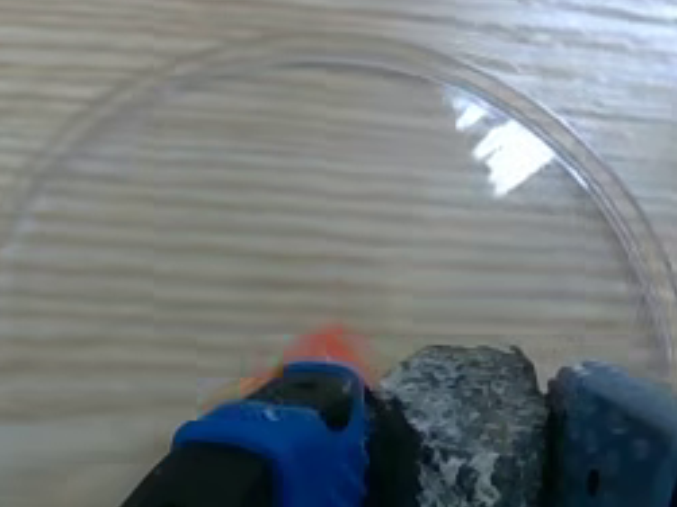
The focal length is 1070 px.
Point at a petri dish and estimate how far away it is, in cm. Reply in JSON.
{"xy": [276, 190], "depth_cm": 14.2}
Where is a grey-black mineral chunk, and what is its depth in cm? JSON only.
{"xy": [462, 411], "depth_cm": 13.6}
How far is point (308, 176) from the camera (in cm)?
14.2
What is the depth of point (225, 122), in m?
0.141
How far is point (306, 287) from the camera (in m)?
0.142
